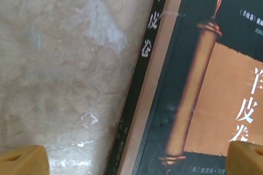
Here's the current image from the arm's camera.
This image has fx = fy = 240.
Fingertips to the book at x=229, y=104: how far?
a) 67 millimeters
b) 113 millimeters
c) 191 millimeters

a

